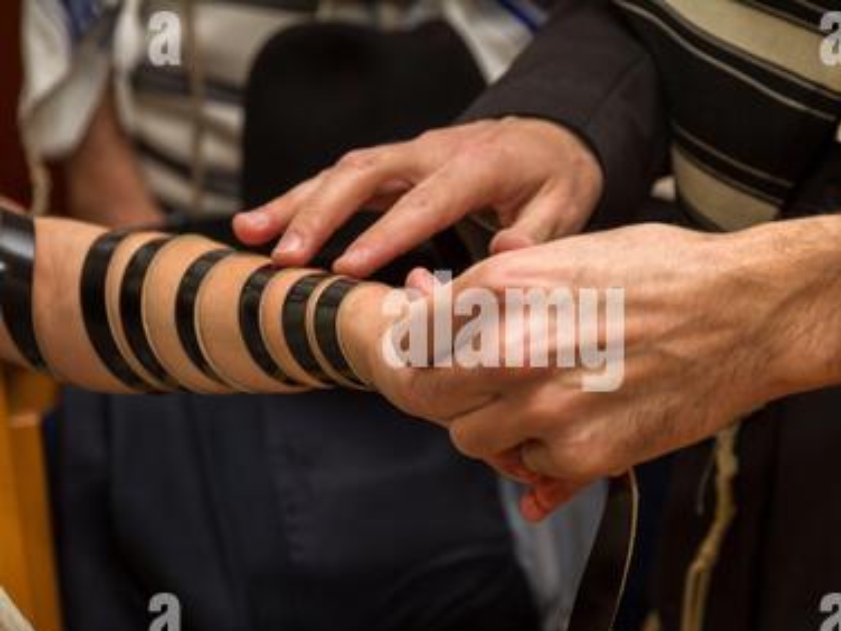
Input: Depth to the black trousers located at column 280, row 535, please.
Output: It's about 1.63 m away.
